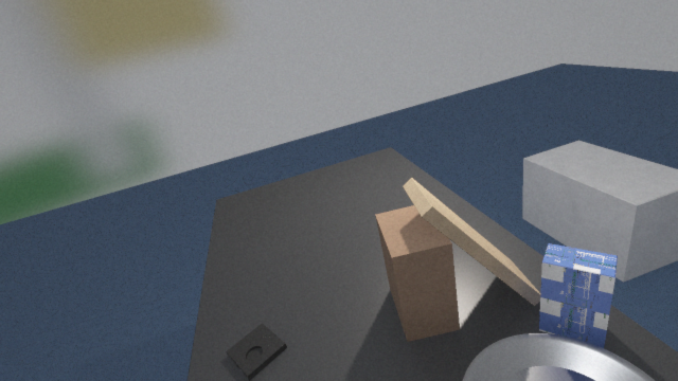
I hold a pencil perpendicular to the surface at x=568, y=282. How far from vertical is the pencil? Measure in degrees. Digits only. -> 90
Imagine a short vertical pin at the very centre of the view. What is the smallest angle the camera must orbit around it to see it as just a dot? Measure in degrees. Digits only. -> 64
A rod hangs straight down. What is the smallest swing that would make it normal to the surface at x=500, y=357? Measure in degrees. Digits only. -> 25
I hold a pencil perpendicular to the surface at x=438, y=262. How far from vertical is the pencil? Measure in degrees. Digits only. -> 90
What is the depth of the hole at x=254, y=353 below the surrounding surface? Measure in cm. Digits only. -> 0.4
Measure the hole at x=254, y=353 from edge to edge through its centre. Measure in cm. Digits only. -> 2.4
